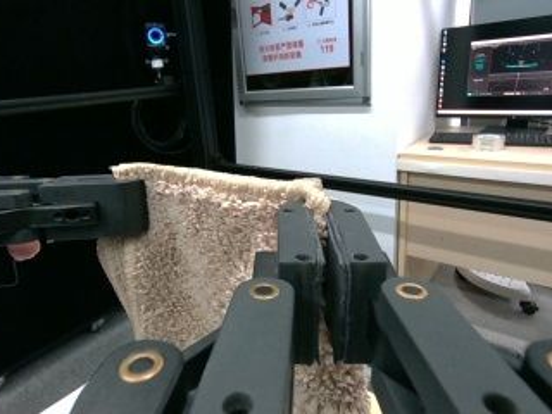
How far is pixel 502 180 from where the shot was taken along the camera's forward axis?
1.134 meters

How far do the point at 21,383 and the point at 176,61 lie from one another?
1369mm

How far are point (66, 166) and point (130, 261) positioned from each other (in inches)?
50.71

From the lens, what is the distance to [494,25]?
4.509 ft

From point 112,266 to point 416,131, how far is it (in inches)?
57.53

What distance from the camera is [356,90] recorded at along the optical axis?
4.388 ft

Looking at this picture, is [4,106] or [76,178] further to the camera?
[4,106]

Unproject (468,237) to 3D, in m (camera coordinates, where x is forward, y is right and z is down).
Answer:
(1.317, 0.686, 0.108)

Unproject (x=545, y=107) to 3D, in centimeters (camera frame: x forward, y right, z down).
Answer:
(135.9, 100.3, -36.9)

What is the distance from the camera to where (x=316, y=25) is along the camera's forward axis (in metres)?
1.361

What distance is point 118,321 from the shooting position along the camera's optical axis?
5.785ft

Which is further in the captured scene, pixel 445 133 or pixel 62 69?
pixel 445 133

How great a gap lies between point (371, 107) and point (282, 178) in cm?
41.2

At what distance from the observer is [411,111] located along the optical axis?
1.382 metres

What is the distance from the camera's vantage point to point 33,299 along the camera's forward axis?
1.457m

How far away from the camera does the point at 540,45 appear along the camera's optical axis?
1310 mm

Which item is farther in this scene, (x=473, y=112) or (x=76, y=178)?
(x=473, y=112)

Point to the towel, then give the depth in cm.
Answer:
[204,250], 15.3 cm
